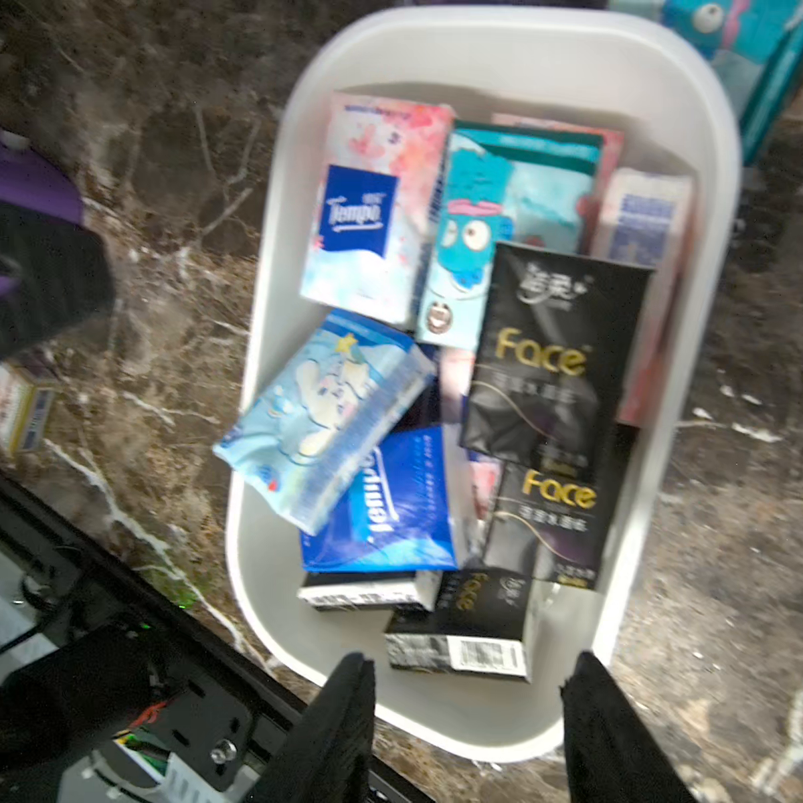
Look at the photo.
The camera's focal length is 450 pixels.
> Would the white-and-blue pack seen at column 297, row 447 be too wide for fingers opened to 94 mm?
No.
> If someone slid the white-and-blue pack seen at column 297, row 447 over to the black Face pack seen at column 565, row 302, would it travel up or down in the frame?
Up.
> Seen from the wrist camera, is moving the white-and-blue pack seen at column 297, row 447 toward the black Face pack seen at column 565, row 302 a move to the right or to the left?
Right.
> width of the black Face pack seen at column 565, row 302 more than 70 mm?
No.
